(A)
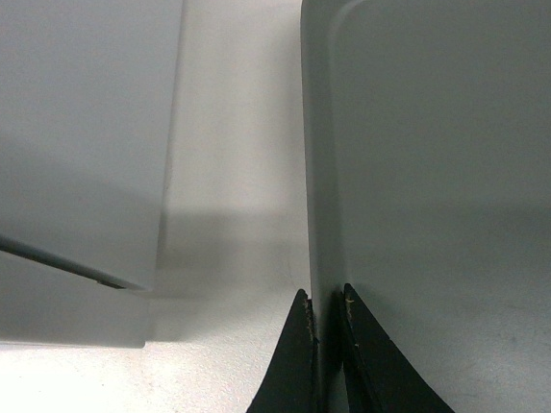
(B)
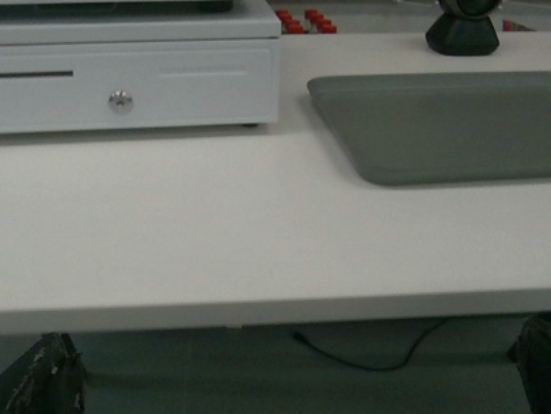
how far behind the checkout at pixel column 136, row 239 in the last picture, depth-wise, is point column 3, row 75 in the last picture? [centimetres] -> 10.5
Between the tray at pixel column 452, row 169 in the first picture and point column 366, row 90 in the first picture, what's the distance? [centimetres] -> 4.1
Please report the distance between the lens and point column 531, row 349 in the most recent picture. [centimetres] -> 9.9
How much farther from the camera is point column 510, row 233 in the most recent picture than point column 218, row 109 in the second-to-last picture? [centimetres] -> 24.8
